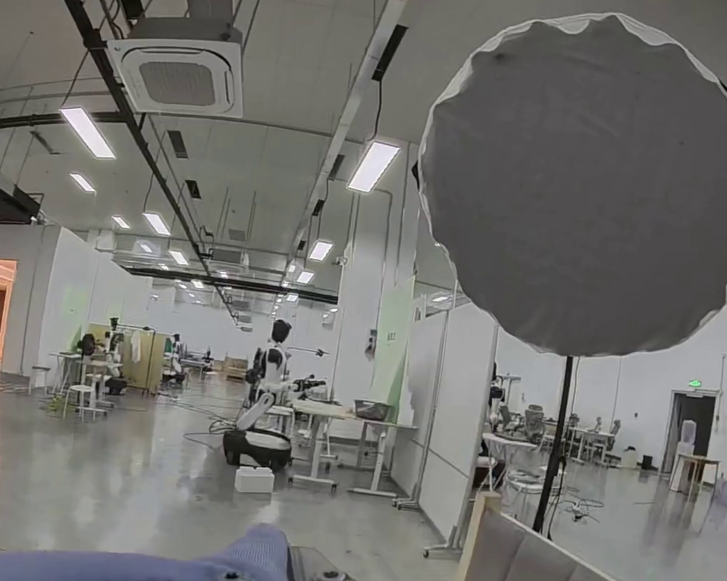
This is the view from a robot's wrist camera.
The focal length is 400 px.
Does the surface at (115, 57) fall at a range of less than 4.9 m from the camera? yes
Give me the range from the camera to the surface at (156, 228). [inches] 269.0 in
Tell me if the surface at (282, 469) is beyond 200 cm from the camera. yes
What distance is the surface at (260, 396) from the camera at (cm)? 382.5 cm
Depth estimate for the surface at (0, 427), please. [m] 2.852 m
